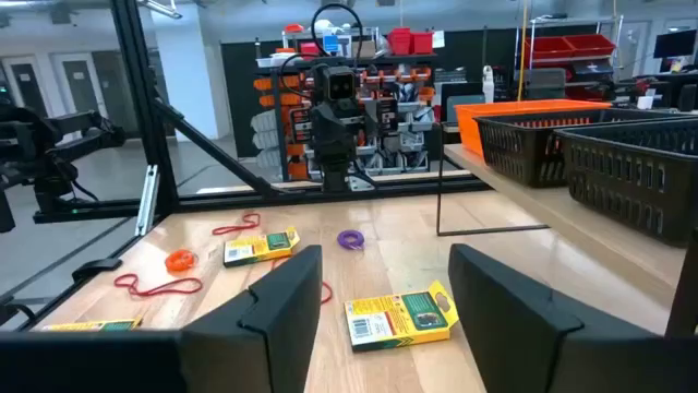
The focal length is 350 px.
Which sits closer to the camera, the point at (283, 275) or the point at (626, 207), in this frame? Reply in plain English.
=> The point at (283, 275) is in front.
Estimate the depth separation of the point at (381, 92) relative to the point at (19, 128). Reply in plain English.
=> It's 1.664 m farther away.
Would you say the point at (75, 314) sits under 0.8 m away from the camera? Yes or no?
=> yes
